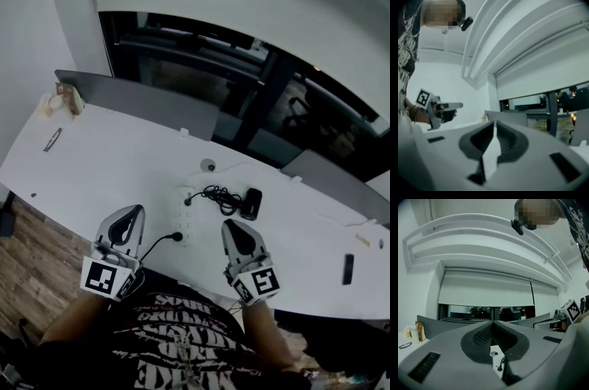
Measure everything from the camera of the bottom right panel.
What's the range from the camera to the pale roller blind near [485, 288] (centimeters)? 85.9 cm
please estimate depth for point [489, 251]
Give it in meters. 0.747 m
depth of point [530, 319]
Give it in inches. 23.9 in
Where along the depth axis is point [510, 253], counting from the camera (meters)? 0.791 m
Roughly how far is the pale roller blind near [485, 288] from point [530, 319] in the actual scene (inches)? 29.8 in
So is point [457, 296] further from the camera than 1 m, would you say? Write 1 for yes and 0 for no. 0
